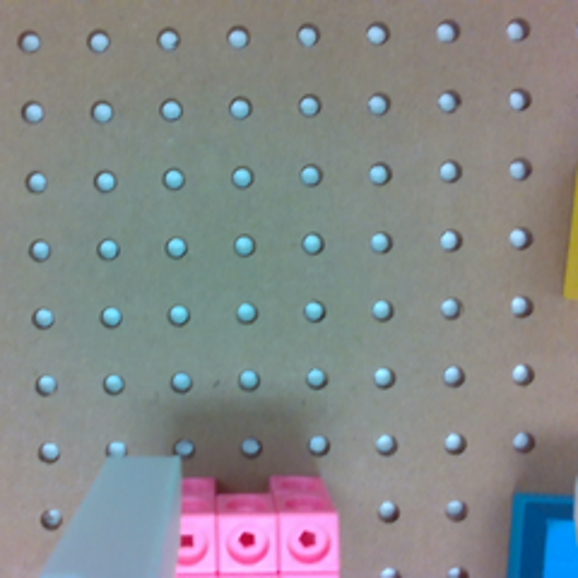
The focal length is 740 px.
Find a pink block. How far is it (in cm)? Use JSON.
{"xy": [246, 521], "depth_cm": 23.8}
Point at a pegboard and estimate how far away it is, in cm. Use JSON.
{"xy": [408, 150], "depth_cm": 27.1}
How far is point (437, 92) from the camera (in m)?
0.270
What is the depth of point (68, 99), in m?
0.270
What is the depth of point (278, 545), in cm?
23.8
